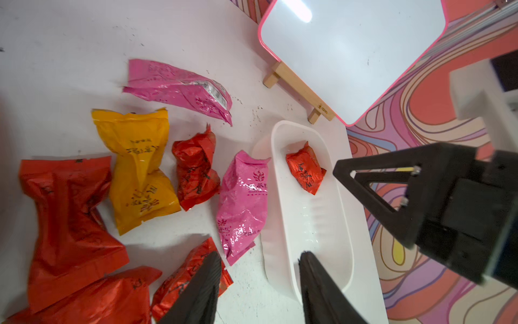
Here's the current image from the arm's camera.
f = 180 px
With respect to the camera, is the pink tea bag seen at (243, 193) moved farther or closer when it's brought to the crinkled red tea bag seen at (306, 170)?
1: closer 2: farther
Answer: 2
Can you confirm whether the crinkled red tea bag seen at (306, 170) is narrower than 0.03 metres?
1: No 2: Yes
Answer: 1
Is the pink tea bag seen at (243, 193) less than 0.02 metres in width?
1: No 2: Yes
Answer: 1
